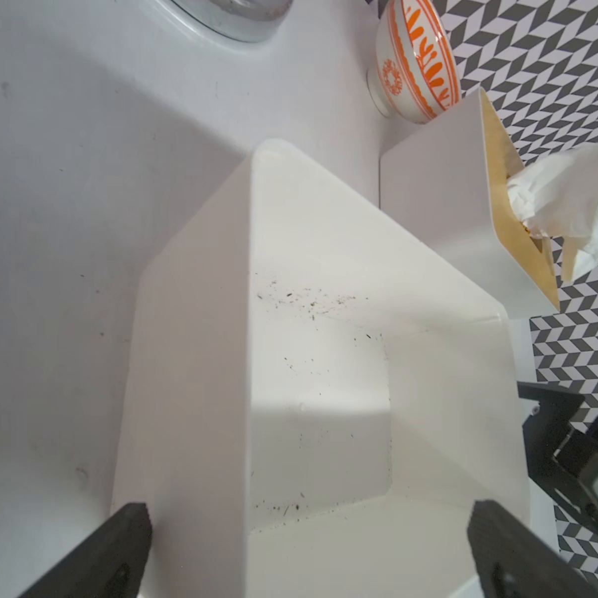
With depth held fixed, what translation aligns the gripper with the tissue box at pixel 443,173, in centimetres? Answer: right by 12.1 centimetres, then up by 6.6 centimetres
